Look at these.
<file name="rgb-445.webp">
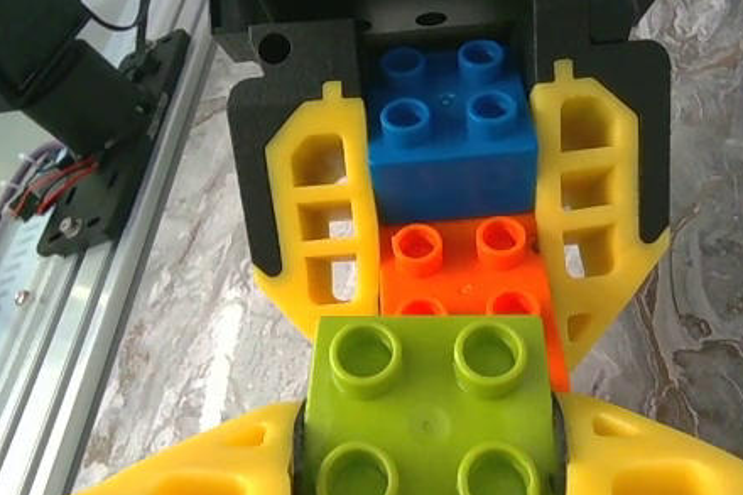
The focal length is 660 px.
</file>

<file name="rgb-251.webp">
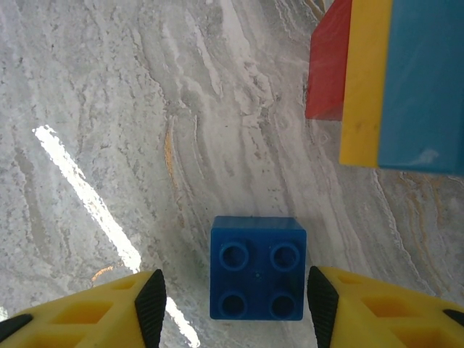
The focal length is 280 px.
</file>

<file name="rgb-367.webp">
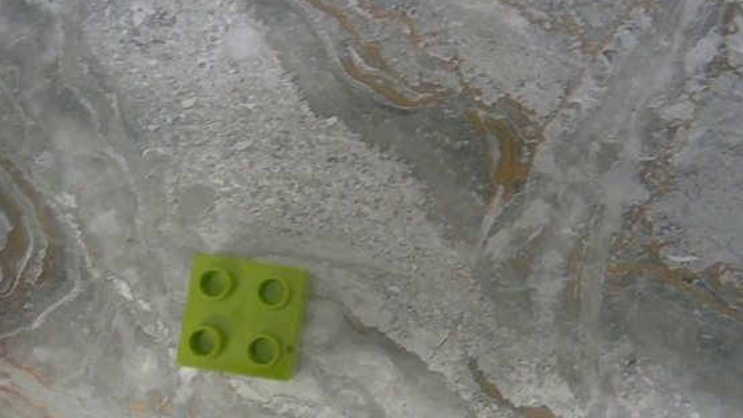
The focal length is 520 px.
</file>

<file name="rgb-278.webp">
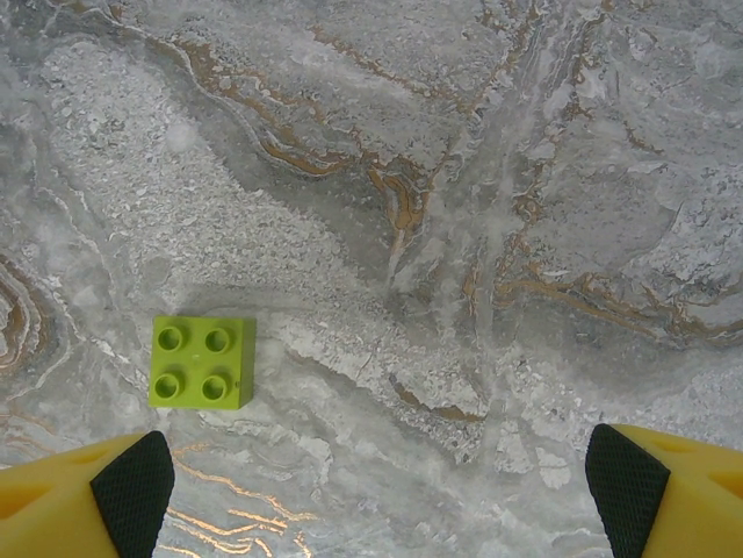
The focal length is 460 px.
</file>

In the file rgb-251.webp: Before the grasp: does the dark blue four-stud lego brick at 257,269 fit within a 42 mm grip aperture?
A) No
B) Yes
B
